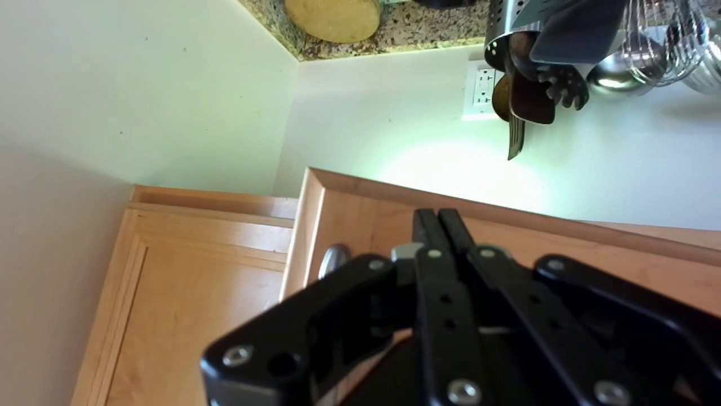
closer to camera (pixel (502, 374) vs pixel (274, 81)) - pixel (502, 374)
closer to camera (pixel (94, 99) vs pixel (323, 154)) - pixel (94, 99)
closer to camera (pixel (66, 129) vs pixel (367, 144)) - pixel (66, 129)
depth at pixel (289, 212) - 0.459 meters
